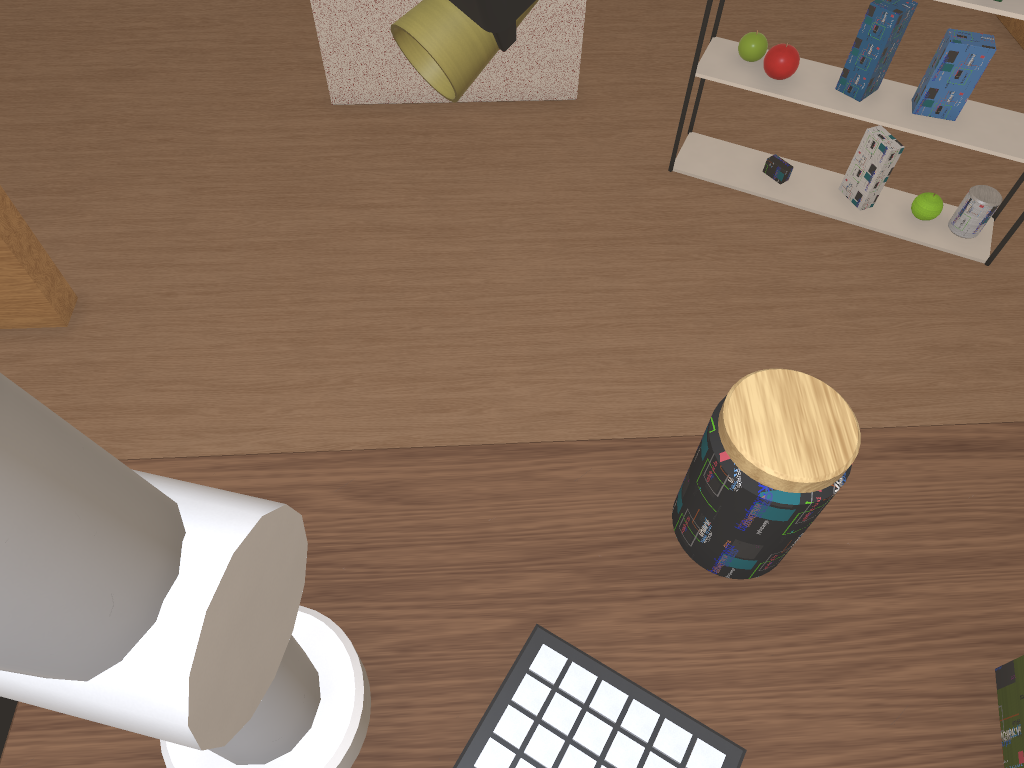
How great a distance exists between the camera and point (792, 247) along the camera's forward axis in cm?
180.0

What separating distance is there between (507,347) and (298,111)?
102.0 cm

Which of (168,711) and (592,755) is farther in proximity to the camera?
(592,755)

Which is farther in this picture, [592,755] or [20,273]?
[20,273]

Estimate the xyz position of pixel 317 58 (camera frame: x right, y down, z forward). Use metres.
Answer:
(-0.586, -0.981, 2.234)

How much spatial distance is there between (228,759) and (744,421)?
0.302 metres

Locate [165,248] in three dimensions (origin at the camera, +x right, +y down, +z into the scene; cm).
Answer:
(-82.5, -32.3, 176.6)

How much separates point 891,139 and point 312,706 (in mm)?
1842

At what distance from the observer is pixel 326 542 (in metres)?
0.475

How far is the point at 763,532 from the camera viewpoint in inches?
15.85

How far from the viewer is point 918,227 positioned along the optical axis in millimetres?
1835

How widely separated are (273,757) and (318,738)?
0.074 ft

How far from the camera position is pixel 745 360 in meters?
1.599

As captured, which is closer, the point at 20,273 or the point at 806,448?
the point at 806,448

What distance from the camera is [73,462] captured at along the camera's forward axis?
0.561 ft

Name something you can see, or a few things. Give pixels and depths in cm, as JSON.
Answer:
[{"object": "jar", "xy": [764, 471], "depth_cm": 36.4}]

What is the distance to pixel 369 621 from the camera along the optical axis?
0.447 meters

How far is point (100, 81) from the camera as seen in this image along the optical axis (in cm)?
215.0
